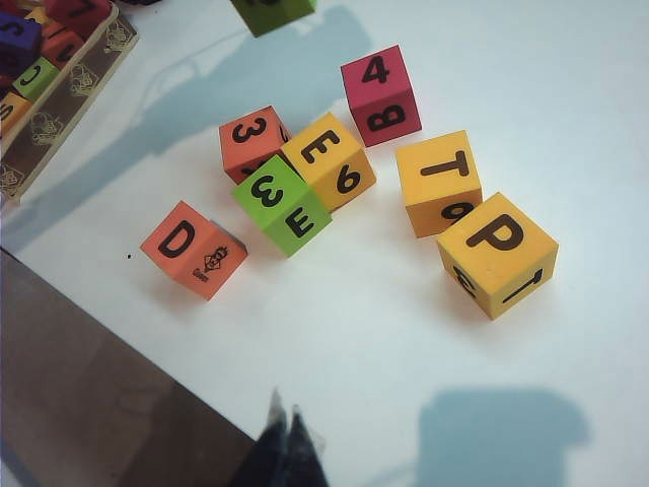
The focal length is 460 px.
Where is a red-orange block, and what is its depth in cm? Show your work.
Position in the image: (188, 246)
Edge pixels: (162, 222), (227, 278)
Span in pixels = √((227 − 162)² + (278 − 222)²) = 86 px
Actual span ≈ 7.0 cm
Depth = focal length × actual span ÷ span in pixels = 460 × 7.0 ÷ 86 = 37.4 cm
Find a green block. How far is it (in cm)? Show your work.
Position in the image: (278, 200)
Edge pixels: (254, 172), (311, 237)
Span in pixels = √((311 − 254)² + (237 − 172)²) = 86 px
Actual span ≈ 6.9 cm
Depth = focal length × actual span ÷ span in pixels = 460 × 6.9 ÷ 86 = 36.9 cm
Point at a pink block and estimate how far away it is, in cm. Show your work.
Position in the image: (377, 83)
Edge pixels: (367, 57), (393, 137)
Span in pixels = √((393 − 367)² + (137 − 57)²) = 84 px
Actual span ≈ 6.8 cm
Depth = focal length × actual span ÷ span in pixels = 460 × 6.8 ÷ 84 = 37.2 cm
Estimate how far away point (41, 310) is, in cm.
157.7
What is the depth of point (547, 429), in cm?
27.2
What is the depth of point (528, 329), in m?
0.30
